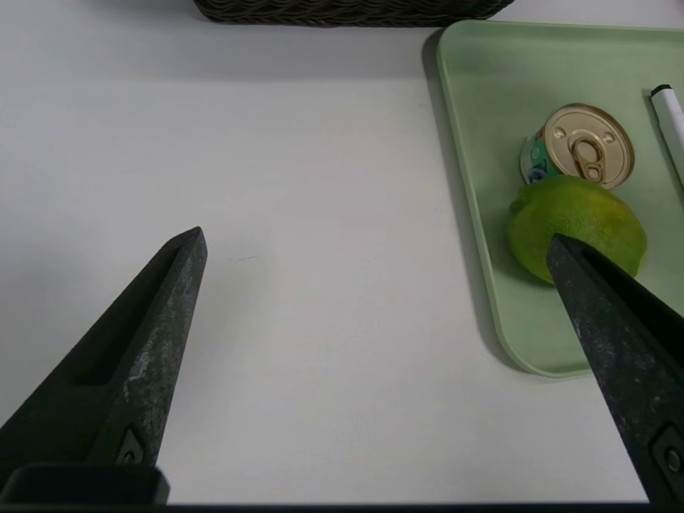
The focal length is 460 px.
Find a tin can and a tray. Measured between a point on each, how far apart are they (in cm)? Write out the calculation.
Tin can: at (578, 147), depth ~ 30.1 cm
Tray: at (521, 68), depth ~ 36.0 cm
Difference in the image plane ~ 7.8 cm
Depth difference = 36.0 - 30.1 = 5.9 cm
Straight-line distance = sqrt(difference in the image plane**2 + depth difference**2) = sqrt(7.8**2 + 5.9**2) = 9.8 cm
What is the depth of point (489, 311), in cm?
29.2
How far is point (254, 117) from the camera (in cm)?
30.7
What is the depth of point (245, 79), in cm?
31.6
